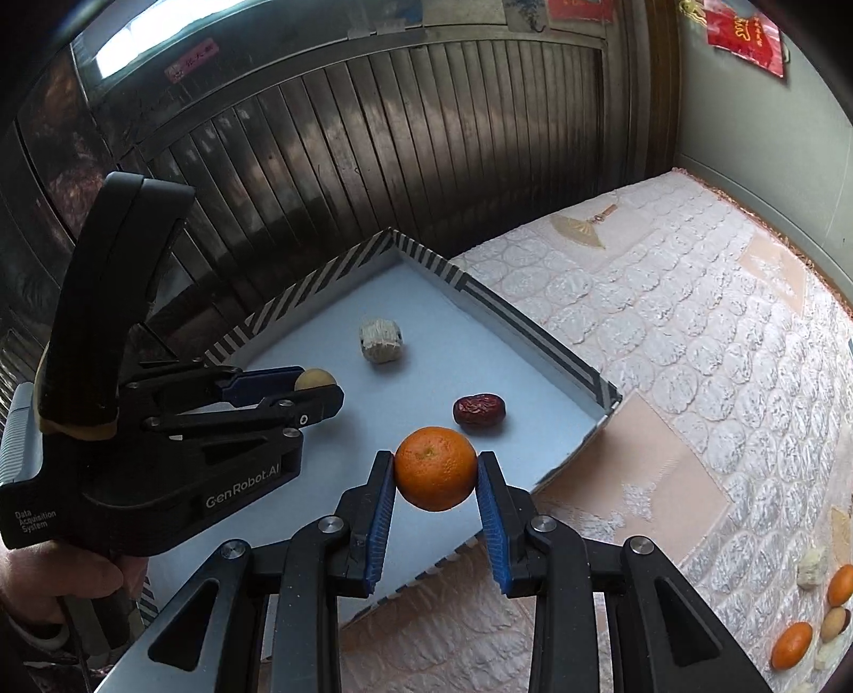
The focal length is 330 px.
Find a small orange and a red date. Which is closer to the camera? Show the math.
Small orange: pixel (436, 460), depth ≈ 11.3 cm
Red date: pixel (478, 410), depth ≈ 17.4 cm
Depths: 11.3 < 17.4
Answer: small orange
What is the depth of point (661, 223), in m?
0.26
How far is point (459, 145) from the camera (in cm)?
31.2
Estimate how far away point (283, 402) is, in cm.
13.8
